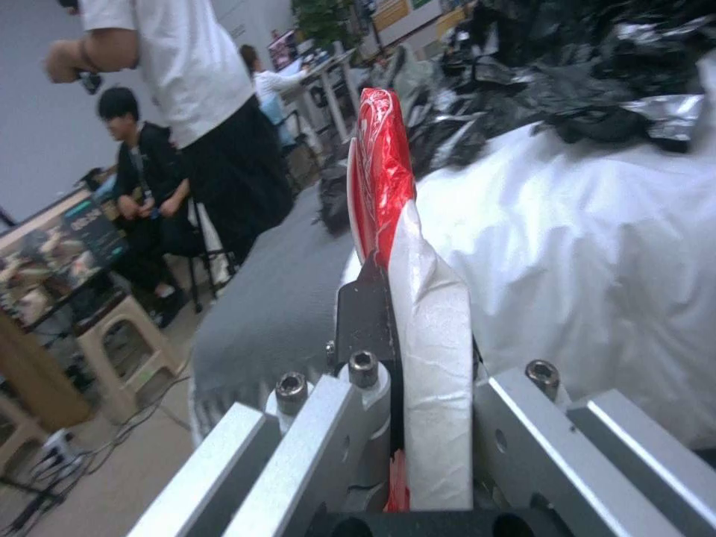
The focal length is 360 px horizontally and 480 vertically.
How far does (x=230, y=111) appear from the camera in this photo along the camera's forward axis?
3.771 feet

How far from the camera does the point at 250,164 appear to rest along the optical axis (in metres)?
1.167

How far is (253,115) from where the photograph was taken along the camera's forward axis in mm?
1182

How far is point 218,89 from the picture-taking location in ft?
3.699

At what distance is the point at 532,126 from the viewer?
610 millimetres

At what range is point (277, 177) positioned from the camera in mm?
1225
